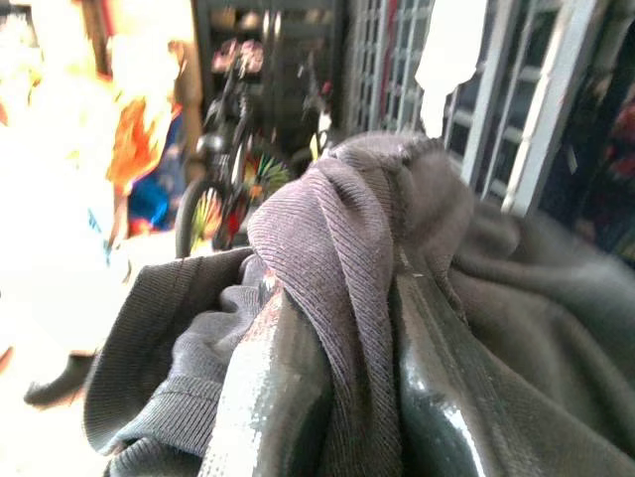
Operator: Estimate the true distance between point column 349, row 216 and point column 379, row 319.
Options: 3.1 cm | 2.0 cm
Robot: 2.0 cm
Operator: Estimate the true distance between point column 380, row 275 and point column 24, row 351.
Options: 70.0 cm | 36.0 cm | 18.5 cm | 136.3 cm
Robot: 136.3 cm
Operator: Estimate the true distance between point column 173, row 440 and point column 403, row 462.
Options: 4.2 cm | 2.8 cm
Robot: 4.2 cm
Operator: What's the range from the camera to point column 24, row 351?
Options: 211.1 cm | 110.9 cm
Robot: 110.9 cm
